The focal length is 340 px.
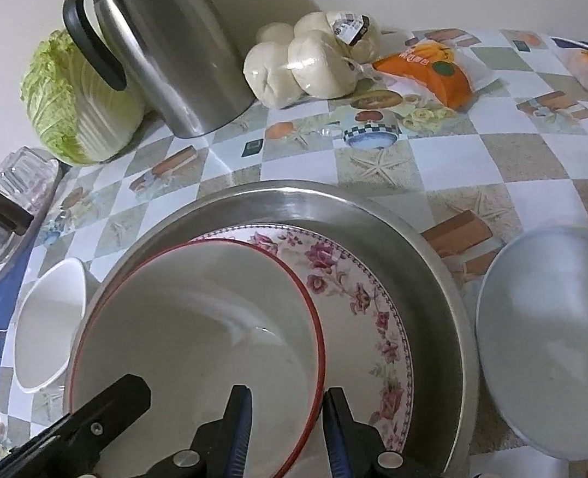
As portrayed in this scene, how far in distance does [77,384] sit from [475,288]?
0.755 feet

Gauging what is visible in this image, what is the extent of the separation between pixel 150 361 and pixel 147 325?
1.9 centimetres

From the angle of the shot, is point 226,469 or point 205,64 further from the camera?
point 205,64

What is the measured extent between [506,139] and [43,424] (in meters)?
0.516

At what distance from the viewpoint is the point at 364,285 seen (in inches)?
6.15

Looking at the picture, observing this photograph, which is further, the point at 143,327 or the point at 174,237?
the point at 174,237

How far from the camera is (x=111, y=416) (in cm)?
10.8

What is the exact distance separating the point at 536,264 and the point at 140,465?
0.222 metres

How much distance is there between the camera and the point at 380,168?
265mm

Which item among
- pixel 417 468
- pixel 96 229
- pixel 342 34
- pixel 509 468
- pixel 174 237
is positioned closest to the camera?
pixel 417 468

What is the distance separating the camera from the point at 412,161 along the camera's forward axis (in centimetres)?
26.1

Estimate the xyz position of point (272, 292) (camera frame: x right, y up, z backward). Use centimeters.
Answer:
(-0.9, -2.3, -14.2)

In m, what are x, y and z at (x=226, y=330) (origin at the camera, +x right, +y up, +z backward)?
(-0.035, -0.047, -0.167)

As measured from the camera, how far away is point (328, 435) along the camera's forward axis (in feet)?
0.295

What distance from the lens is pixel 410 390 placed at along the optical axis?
11.7cm

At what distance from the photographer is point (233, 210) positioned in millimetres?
213

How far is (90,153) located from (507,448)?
535 mm

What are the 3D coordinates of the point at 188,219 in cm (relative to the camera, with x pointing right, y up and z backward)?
(-7.0, 1.5, -21.6)

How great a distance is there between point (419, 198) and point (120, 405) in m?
0.230

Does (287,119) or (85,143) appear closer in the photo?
(287,119)

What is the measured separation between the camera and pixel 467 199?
226mm

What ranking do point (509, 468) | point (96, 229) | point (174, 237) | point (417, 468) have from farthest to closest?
point (96, 229) > point (174, 237) > point (509, 468) > point (417, 468)

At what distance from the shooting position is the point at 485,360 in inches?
4.63
